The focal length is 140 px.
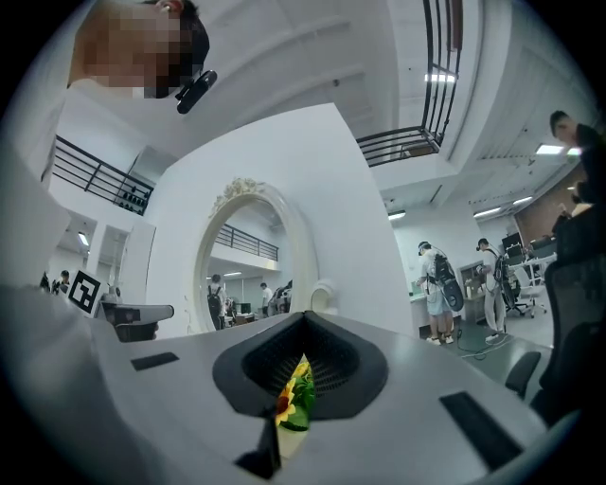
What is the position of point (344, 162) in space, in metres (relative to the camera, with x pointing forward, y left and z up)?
(0.424, -0.133, 0.260)

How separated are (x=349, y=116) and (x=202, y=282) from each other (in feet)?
16.283

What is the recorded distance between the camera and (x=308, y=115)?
596 millimetres

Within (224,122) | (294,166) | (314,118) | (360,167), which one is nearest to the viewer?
(360,167)

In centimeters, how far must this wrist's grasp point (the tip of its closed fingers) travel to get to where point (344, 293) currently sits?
23.7

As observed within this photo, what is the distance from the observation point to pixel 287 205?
0.397 metres

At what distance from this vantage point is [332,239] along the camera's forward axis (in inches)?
14.13

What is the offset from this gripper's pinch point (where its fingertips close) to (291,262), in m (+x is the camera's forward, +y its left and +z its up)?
(0.238, 0.023, 0.002)

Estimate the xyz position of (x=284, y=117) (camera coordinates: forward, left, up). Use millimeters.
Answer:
(669, 110, 714)

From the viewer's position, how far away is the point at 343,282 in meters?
0.319

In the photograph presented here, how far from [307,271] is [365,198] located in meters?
0.252

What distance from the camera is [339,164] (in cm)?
42.8

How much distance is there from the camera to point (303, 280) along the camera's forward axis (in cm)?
31.4

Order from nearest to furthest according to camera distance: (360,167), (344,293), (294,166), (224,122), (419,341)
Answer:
(419,341), (344,293), (360,167), (294,166), (224,122)

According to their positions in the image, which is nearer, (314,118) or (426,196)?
(314,118)

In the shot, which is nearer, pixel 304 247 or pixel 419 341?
pixel 419 341

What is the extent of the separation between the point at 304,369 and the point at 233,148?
3.605ft

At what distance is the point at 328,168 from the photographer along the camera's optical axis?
43.6cm

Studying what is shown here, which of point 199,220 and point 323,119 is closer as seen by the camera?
point 323,119

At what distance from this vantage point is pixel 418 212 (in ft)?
8.765

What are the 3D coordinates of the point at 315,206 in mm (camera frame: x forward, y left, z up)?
(404, -35, 100)

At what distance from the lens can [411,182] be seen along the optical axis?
1.686 m

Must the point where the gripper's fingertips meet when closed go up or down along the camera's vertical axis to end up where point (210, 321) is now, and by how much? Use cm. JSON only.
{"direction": "down", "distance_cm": 25.1}

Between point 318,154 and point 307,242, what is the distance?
0.340 meters

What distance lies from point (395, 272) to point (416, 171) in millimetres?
2303

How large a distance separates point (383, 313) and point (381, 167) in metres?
2.337

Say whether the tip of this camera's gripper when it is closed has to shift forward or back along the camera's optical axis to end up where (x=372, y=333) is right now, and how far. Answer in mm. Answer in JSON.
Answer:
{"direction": "back", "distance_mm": 38}
